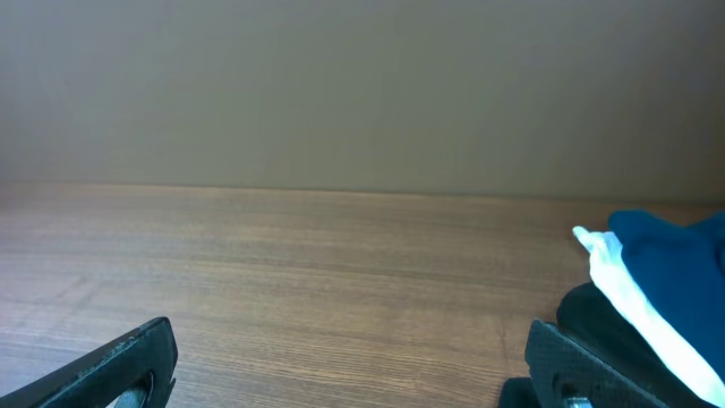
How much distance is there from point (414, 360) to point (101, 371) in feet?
0.938

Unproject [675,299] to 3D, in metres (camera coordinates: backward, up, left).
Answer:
(-0.346, -0.092, -0.301)

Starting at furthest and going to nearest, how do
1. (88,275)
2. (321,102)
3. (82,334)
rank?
(321,102) > (88,275) > (82,334)

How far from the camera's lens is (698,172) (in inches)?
20.94

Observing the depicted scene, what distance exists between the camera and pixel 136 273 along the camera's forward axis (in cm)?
44.3

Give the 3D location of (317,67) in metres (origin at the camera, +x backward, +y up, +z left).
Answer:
(-0.545, 0.201, 0.061)

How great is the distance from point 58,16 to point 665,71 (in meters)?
0.887

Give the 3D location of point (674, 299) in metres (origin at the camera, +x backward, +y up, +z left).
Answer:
(-0.346, -0.092, -0.300)

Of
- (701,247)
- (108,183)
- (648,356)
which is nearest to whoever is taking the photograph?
(648,356)

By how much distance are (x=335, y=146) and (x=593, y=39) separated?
0.385 m

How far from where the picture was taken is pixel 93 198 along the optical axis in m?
0.652

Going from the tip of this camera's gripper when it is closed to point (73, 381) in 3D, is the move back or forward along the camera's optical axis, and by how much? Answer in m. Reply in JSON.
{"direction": "back", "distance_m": 0.033}

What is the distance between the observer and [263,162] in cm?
63.7

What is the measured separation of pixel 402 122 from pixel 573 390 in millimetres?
514

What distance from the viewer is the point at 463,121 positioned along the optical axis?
1.803 feet

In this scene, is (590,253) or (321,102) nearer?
(590,253)

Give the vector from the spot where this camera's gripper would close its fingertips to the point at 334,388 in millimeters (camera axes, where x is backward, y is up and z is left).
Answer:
(-199, -114, 19)

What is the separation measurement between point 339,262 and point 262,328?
5.01 inches

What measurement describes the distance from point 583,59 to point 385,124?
0.922ft

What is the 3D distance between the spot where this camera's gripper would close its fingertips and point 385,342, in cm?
25.8

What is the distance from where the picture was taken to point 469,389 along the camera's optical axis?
0.948 feet

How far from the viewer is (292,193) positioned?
2.116 ft

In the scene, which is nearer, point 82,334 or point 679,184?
point 82,334

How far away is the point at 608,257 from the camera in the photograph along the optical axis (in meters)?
0.417

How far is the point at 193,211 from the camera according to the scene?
1.948 ft

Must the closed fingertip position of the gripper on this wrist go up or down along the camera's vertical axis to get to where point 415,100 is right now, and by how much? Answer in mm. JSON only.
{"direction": "up", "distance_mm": 187}

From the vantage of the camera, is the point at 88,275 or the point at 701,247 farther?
the point at 88,275
